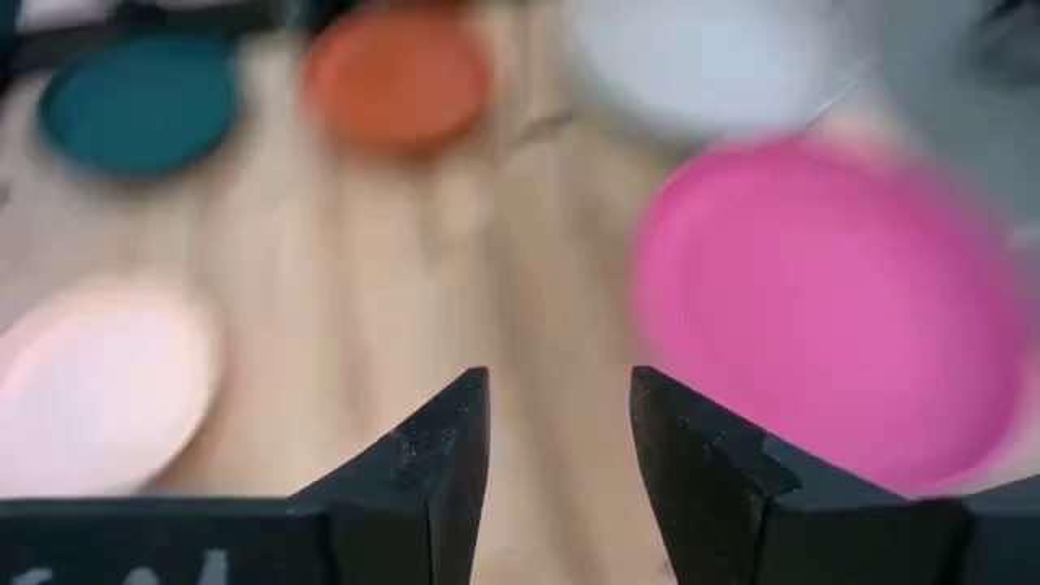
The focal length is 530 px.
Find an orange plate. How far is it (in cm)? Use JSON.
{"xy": [398, 67], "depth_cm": 56.3}
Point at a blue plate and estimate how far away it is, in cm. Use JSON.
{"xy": [138, 104], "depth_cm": 54.6}
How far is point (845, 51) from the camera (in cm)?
33.4
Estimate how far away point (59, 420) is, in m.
0.400
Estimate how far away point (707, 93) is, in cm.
34.9
